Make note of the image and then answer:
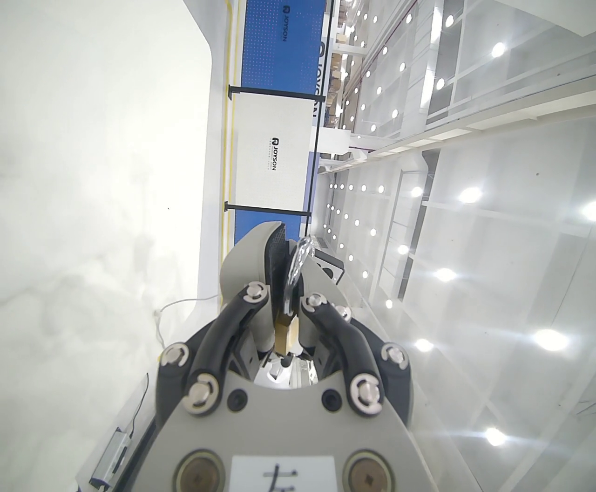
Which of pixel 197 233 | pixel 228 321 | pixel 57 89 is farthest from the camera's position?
pixel 197 233

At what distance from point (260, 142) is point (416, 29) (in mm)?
8105

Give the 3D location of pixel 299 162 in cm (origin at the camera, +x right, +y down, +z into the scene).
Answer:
(12.0, -101.7, 269.8)

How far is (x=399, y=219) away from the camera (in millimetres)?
7290

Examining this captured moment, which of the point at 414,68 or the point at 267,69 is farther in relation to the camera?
the point at 414,68

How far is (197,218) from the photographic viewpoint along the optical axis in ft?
1.65

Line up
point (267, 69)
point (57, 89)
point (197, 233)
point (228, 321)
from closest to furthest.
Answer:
point (228, 321) → point (57, 89) → point (197, 233) → point (267, 69)

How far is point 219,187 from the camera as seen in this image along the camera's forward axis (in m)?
2.69

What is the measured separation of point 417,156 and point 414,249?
2950 millimetres

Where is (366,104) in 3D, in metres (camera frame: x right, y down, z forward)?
(2.845, -5.235, 8.059)

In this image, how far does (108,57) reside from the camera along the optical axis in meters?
0.20

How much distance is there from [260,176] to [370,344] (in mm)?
2882

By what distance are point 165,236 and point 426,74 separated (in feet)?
29.63

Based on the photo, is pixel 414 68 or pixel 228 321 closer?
pixel 228 321

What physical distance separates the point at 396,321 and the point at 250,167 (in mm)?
6966

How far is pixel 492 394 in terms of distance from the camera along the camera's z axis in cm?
476.8

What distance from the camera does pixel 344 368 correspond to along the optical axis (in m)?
0.07

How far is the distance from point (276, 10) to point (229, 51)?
2.096 feet

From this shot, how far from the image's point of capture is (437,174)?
645.7 cm

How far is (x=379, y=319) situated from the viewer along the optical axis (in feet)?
25.60

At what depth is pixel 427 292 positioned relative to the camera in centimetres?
648.4

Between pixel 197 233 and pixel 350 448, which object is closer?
pixel 350 448

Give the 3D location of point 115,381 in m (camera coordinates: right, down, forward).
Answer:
(-0.238, 0.185, 0.288)
